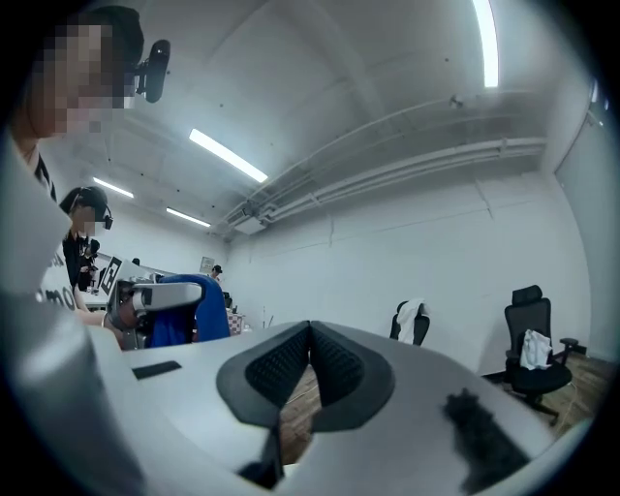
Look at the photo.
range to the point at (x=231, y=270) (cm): 454
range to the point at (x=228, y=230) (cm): 439
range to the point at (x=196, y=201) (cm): 336
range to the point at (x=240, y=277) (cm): 406
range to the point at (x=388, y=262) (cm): 193
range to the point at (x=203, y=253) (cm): 424
